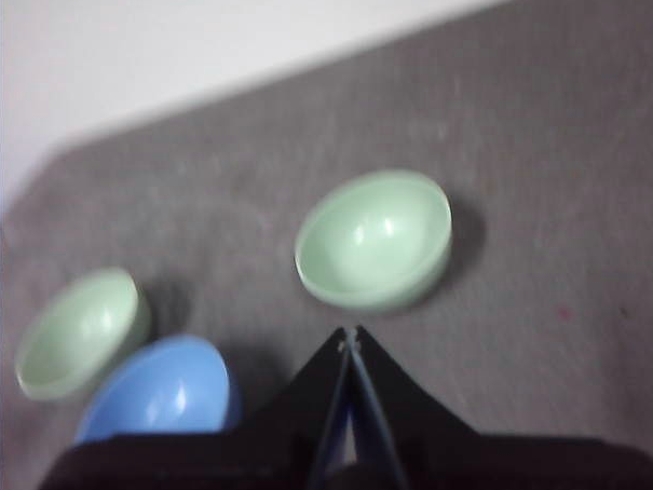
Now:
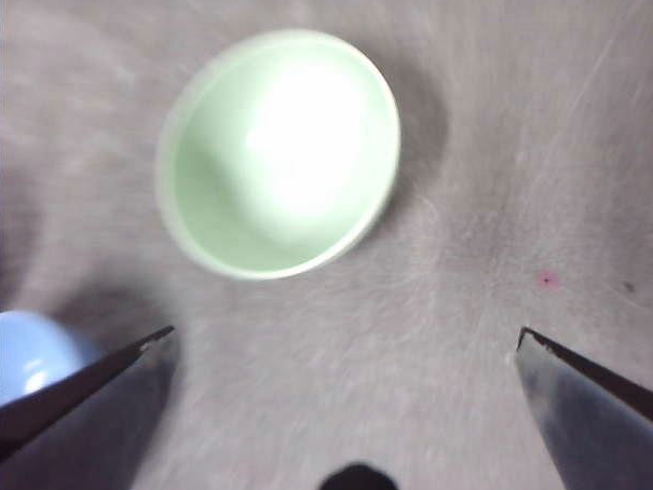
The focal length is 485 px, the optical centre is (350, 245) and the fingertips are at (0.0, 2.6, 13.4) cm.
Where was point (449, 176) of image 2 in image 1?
[489, 258]
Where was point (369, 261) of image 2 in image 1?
[433, 312]
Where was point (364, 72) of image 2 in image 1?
[431, 194]
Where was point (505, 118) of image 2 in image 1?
[525, 223]
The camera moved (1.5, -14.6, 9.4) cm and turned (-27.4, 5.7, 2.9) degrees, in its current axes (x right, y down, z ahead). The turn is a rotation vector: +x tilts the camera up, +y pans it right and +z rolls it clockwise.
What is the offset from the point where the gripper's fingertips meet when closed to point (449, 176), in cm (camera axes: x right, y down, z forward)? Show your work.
Match in image 1: (489, 258)
Lens distortion: small
With the camera's turn undone = (489, 258) rotated by (27.4, -5.7, -2.9) degrees = (444, 6)
Disparity in y = 6 - 176 = -170 px
Pixels from centre = 6 - 245 = -239 px
Depth = (focal length · move down - pixels from centre · move ahead) / disparity = (485 · (-14.6) - (-239) · 9.4) / (-170) = (-7081 - (-2246.6)) / (-170) = -4834.4 / (-170) = 28.4 cm
Right of the camera = (x - centre x) · depth / focal length = (449 - 350) · 28.4 / 485 = 5.8 cm
Down from the camera = (y - centre y) · depth / focal length = (176 - 245) · 28.4 / 485 = -4.0 cm
Offset = (right, down, depth) - fingertips = (5.8, -4.0, 28.4) - (0.0, 2.6, 13.4) = (5.8, -6.6, 15.0) cm
Between the fingers? no
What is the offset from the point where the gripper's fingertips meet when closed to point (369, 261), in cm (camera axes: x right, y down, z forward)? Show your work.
Match in image 1: (433, 312)
Lens distortion: small
With the camera's turn undone = (433, 312) rotated by (27.4, -5.7, -2.9) degrees = (383, 70)
Disparity in y = 70 - 261 = -191 px
Pixels from centre = 70 - 245 = -175 px
Depth = (focal length · move down - pixels from centre · move ahead) / disparity = (485 · (-14.6) - (-175) · 9.4) / (-191) = (-7081 - (-1645)) / (-191) = -5436 / (-191) = 28.5 cm
Right of the camera = (x - centre x) · depth / focal length = (369 - 350) · 28.5 / 485 = 1.1 cm
Down from the camera = (y - centre y) · depth / focal length = (261 - 245) · 28.5 / 485 = 0.9 cm
Offset = (right, down, depth) - fingertips = (1.1, 0.9, 28.5) - (0.0, 2.6, 13.4) = (1.1, -1.7, 15.1) cm
Between the fingers? no
